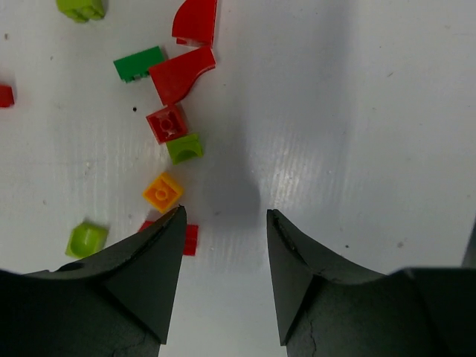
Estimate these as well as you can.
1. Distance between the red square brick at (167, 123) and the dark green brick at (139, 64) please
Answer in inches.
It's about 1.3in.
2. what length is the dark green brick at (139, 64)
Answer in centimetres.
Looks like 2.5cm.
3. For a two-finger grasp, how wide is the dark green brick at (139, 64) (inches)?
The dark green brick at (139, 64): about 0.5in.
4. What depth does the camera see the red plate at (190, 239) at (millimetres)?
It's 168mm away.
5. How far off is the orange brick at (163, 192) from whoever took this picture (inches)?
About 6.3in.
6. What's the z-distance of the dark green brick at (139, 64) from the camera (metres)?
Roughly 0.145m from the viewpoint.
